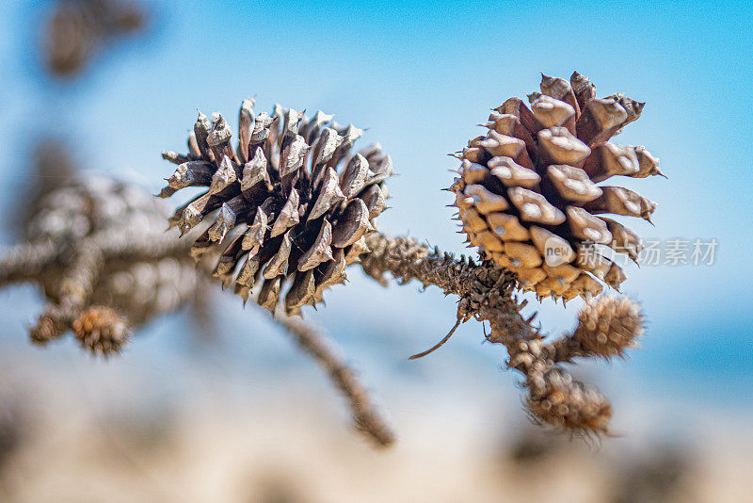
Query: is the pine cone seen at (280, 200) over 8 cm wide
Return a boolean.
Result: false
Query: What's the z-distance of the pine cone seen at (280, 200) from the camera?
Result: Roughly 0.136 m.
